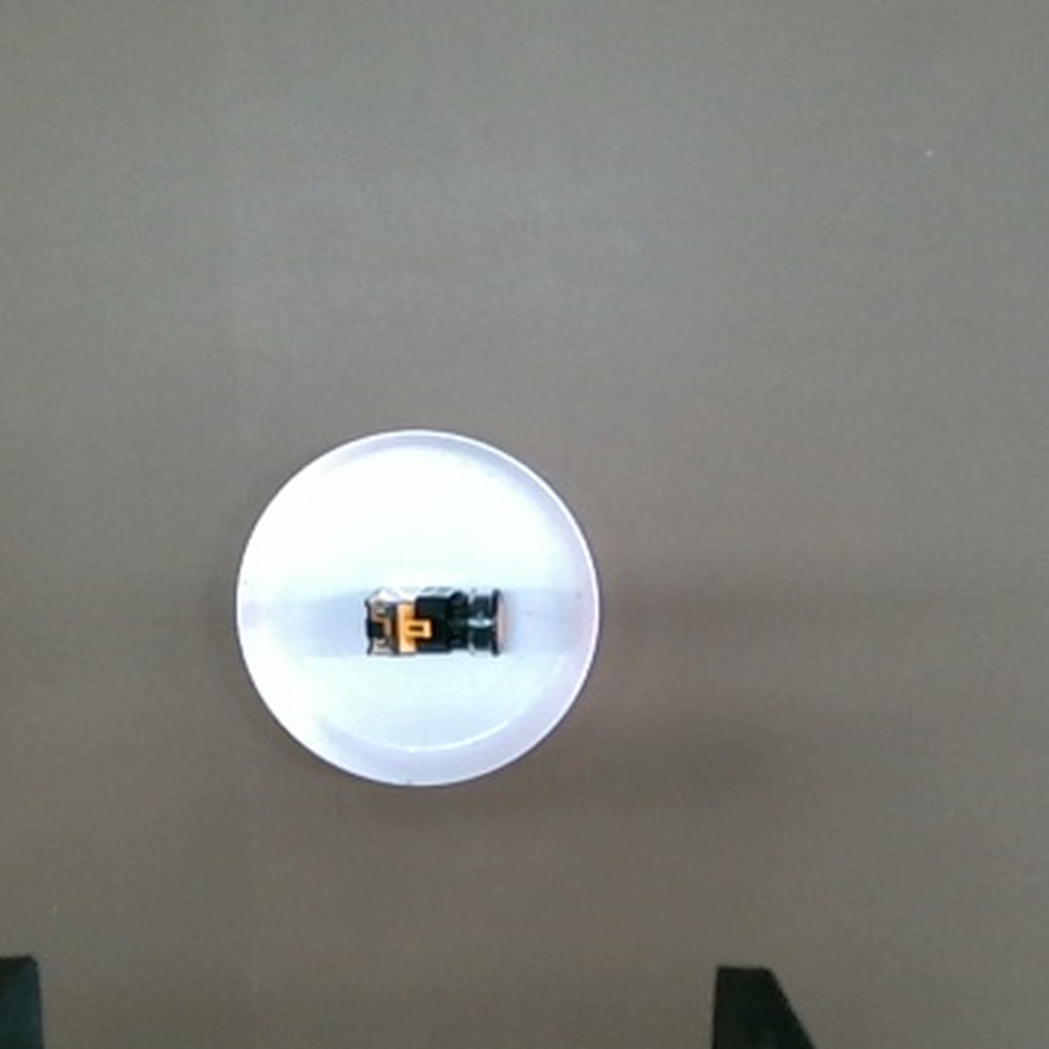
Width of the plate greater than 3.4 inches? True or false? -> True
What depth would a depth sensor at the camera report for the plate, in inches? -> About 23.4 inches
